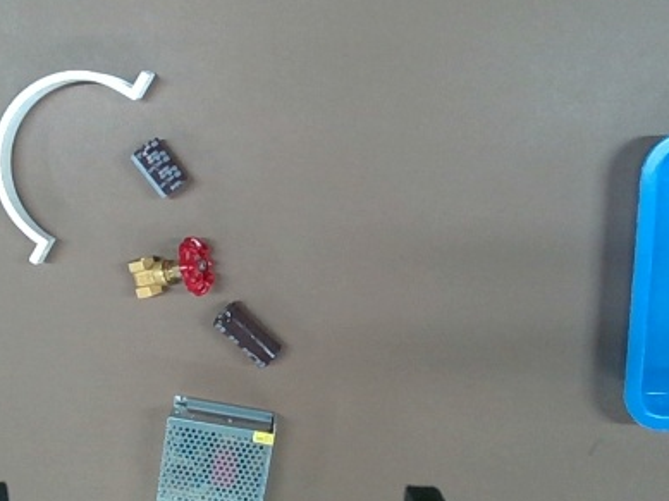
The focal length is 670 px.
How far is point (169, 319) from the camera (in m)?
0.63
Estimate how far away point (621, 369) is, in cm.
61.8
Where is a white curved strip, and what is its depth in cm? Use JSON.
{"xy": [49, 83], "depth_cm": 57.6}
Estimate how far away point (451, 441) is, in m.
0.64
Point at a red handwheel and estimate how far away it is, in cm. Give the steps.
Location: (195, 253)
Opposite edges: (196, 238), (196, 295)
Apparent size = 295 - 238 = 57 px
Real size ≈ 4.9 cm
Distance from the camera = focal length * real size / apparent size = 670 * 4.9 / 57 = 57.6 cm
